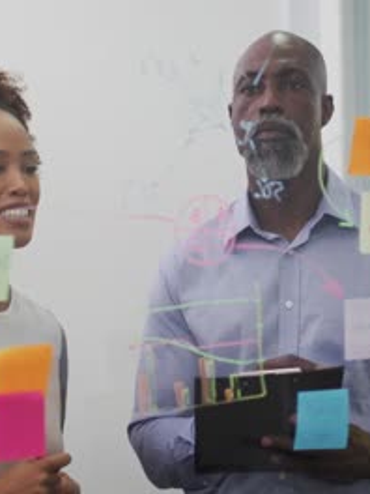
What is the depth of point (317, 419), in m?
1.74
